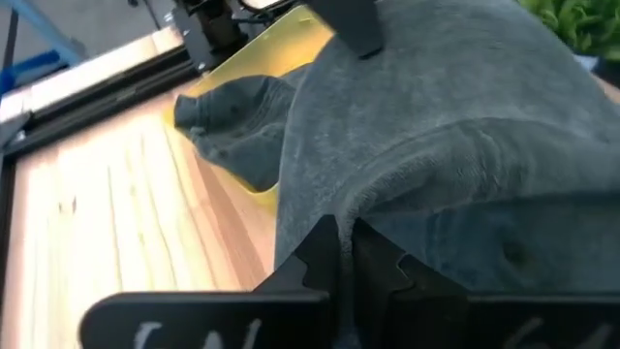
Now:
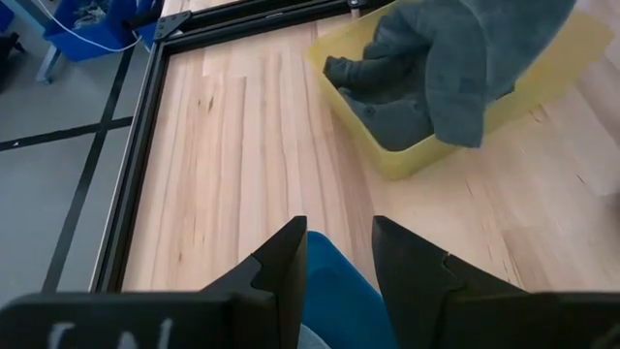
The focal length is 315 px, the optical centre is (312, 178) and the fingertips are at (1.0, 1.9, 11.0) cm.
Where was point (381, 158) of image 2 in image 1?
[257, 200]
